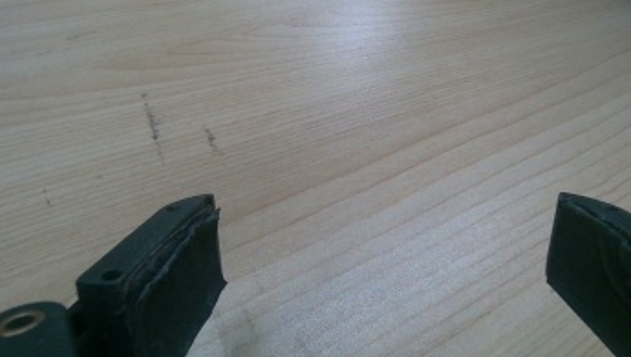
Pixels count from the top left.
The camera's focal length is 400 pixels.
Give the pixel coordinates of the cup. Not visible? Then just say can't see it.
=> can't see it
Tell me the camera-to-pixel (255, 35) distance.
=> The camera is 21.5 centimeters from pixel (255, 35).
